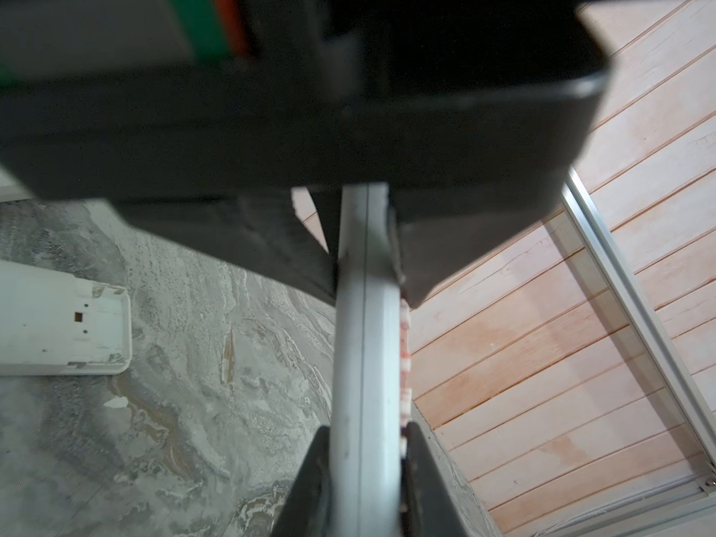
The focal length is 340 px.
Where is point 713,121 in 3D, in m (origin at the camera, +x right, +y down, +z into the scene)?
(0.502, -0.194, 0.456)

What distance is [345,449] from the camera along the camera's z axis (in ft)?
0.250

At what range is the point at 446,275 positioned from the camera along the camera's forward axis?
6.3cm

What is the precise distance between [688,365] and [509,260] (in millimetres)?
325

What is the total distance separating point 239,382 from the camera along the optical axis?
29.1 centimetres

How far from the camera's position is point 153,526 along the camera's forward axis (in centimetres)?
19.1

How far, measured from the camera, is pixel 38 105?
31mm

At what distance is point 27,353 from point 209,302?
142 mm

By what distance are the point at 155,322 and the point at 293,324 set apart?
16.7cm

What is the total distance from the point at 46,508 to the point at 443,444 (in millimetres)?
563

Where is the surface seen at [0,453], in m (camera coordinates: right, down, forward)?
(-0.158, 0.077, 0.157)

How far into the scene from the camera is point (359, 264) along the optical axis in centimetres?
8.4

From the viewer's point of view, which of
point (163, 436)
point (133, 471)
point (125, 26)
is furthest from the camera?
point (163, 436)

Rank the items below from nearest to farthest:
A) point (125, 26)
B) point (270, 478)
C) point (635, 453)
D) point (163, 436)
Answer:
point (125, 26)
point (163, 436)
point (270, 478)
point (635, 453)

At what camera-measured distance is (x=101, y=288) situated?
21.8 centimetres

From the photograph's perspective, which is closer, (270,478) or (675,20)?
(270,478)

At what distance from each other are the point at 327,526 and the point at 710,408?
2.513 ft

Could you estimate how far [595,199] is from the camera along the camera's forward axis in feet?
1.662

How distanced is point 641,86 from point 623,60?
4.3cm

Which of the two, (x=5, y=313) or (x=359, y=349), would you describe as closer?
(x=359, y=349)

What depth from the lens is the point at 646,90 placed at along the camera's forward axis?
1.512 feet

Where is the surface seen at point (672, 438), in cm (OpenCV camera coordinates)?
(53.2, 26.8, 57.3)

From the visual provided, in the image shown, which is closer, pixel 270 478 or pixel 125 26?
pixel 125 26
